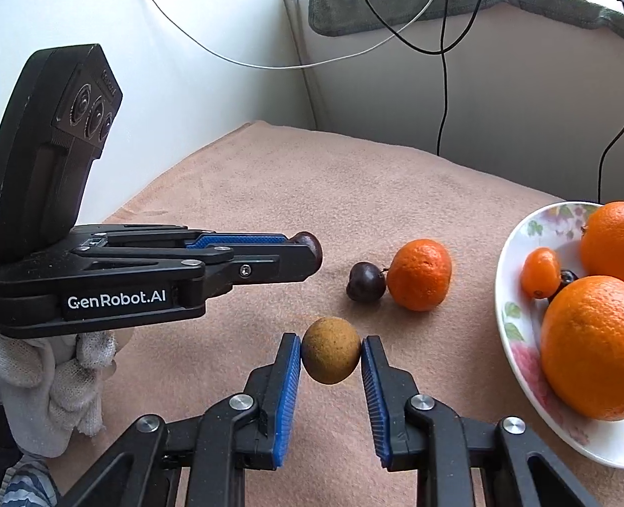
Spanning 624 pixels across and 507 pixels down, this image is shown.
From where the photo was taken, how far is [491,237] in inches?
7.67

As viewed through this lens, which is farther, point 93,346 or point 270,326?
point 270,326

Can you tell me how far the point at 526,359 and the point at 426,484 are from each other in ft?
0.318

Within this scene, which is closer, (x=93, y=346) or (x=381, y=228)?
(x=93, y=346)

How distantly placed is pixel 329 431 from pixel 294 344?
0.204ft

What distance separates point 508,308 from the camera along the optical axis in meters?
0.129

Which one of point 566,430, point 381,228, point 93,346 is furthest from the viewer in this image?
point 381,228

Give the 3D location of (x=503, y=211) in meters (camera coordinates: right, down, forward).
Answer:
(0.152, -0.036, 0.210)

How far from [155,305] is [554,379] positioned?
0.506ft

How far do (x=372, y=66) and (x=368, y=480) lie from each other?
1.586ft

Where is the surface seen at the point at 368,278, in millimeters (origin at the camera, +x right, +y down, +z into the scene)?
(33, 15, 178)

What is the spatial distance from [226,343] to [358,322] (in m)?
0.086

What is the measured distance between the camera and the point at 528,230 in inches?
6.16

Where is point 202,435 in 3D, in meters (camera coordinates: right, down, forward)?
(-0.028, 0.044, 0.063)

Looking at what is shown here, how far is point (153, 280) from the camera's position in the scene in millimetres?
85

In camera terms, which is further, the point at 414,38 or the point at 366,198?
the point at 414,38

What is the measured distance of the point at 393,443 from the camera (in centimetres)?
6.5

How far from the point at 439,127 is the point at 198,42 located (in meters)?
0.364

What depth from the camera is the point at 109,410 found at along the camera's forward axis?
0.163 metres

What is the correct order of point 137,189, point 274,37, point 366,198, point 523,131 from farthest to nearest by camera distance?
point 274,37 → point 137,189 → point 523,131 → point 366,198

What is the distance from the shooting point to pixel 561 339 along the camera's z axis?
89 millimetres

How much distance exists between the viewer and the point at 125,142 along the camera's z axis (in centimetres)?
32.7

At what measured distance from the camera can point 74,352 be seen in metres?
0.110
